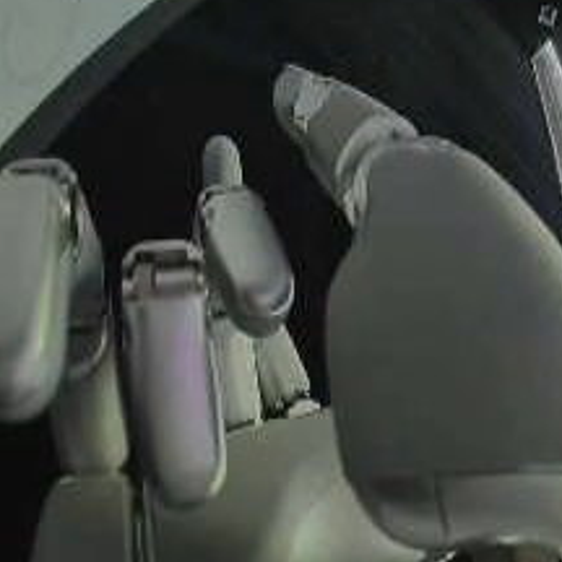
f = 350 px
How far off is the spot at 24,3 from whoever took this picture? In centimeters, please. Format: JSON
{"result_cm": 13.9}

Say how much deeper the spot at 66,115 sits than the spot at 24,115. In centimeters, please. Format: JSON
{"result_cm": 6.2}

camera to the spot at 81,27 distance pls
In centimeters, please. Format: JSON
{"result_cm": 20.3}

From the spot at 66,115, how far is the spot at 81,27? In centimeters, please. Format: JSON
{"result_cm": 7.8}

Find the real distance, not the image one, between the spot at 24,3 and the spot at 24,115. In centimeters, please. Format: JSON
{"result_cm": 7.7}

